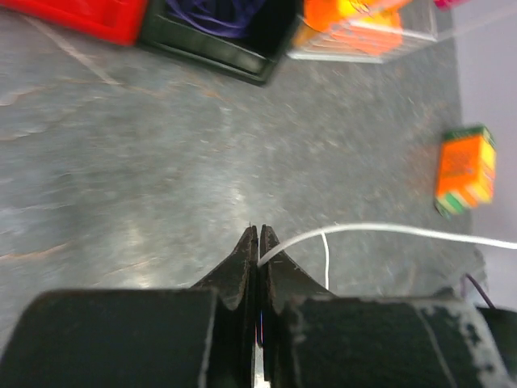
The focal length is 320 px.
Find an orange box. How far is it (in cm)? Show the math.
Location: (467, 161)
Edges: (464, 210), (467, 129)
Span in the image = sqrt((467 - 464)^2 + (210 - 129)^2) = 81 px
Real span: about 15.0 cm
Distance = focal length * real span / span in the image = 320 * 15.0 / 81 = 59.3 cm
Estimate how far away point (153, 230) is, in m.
0.25
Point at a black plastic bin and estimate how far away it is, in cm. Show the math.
Location: (250, 58)
Edges: (138, 42), (290, 42)
Span in the image = 290 - 138 = 152 px
Real span: about 11.9 cm
Distance = focal length * real span / span in the image = 320 * 11.9 / 152 = 25.1 cm
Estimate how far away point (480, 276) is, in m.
0.70
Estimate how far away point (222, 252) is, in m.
0.28
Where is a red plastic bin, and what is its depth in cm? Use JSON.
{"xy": [114, 20], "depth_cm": 19.7}
